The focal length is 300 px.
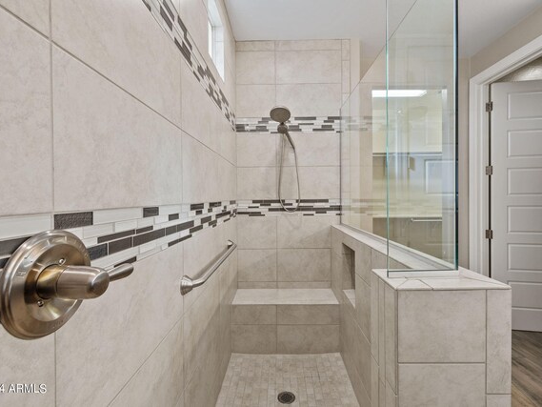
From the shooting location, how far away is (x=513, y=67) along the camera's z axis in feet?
7.61

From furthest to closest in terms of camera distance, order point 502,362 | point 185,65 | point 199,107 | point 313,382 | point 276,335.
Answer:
1. point 276,335
2. point 313,382
3. point 199,107
4. point 185,65
5. point 502,362

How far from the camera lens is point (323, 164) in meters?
2.57

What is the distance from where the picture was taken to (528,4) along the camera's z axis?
6.80 ft

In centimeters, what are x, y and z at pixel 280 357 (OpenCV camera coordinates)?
(7, 113, 220)

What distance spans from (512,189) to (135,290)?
3.02m

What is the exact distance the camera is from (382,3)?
2.08 m

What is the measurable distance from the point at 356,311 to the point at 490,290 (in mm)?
901

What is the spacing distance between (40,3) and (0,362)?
0.49m

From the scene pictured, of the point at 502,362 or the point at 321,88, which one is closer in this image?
the point at 502,362

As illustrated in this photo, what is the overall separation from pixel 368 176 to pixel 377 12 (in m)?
1.32

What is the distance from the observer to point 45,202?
460 mm

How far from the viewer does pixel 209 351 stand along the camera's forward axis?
1512mm

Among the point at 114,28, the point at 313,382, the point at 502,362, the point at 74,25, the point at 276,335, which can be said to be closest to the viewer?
the point at 74,25

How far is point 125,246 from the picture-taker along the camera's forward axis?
702 mm

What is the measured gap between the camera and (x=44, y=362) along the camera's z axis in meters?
0.45

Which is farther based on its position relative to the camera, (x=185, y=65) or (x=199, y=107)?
(x=199, y=107)

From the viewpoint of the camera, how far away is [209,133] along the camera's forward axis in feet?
5.08

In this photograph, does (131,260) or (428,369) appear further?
(428,369)

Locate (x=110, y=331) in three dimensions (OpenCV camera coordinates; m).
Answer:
(-0.33, 0.26, 0.64)

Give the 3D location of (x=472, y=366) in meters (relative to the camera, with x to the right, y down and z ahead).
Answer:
(0.62, 0.50, 0.90)

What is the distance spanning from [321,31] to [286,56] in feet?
1.12

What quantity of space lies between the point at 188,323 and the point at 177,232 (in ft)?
1.23
